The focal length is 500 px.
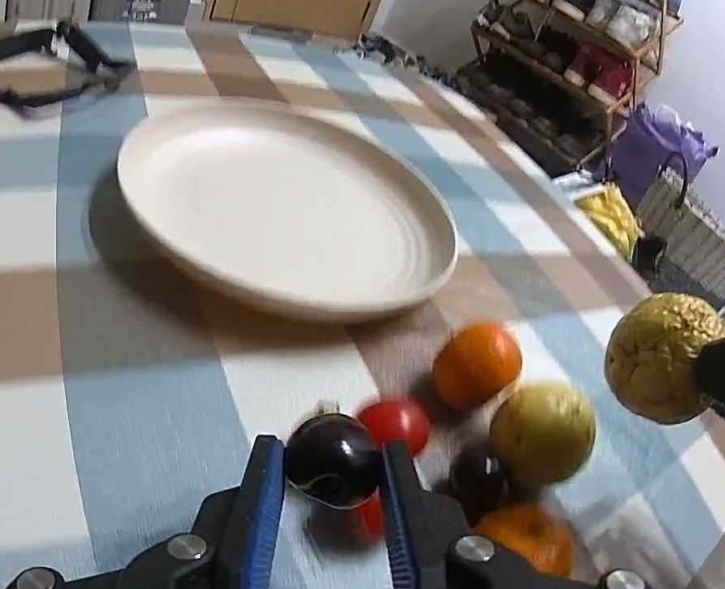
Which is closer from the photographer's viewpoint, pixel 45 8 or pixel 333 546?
pixel 333 546

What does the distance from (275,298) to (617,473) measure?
0.688ft

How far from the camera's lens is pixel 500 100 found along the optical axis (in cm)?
166.9

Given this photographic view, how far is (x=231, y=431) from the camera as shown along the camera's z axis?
0.18 m

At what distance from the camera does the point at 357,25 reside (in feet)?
8.16

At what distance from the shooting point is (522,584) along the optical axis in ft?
0.21

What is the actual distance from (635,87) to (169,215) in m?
1.65

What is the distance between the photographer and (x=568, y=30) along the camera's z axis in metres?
1.53

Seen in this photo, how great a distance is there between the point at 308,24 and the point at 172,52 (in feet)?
7.40

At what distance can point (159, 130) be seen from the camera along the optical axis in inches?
10.68

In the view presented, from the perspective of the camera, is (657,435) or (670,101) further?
(670,101)

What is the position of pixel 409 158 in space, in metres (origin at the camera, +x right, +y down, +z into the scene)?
(0.042, -0.119, 0.426)

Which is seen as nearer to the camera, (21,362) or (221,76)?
(21,362)

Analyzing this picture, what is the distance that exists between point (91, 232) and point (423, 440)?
7.29 inches

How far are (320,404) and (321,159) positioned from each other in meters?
0.20

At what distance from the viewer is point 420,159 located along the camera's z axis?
1.417 ft

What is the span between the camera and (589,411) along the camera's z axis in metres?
0.20

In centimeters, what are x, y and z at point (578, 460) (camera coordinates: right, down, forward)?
(9.1, 6.7, 18.7)

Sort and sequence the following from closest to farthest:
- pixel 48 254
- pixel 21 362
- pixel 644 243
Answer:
pixel 21 362 → pixel 48 254 → pixel 644 243

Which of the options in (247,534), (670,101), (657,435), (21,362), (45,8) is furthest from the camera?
(670,101)

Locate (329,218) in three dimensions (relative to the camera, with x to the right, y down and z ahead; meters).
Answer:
(-0.020, -0.046, 0.300)

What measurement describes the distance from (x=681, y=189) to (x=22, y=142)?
118.3 cm

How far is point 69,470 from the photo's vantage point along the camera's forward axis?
0.14m
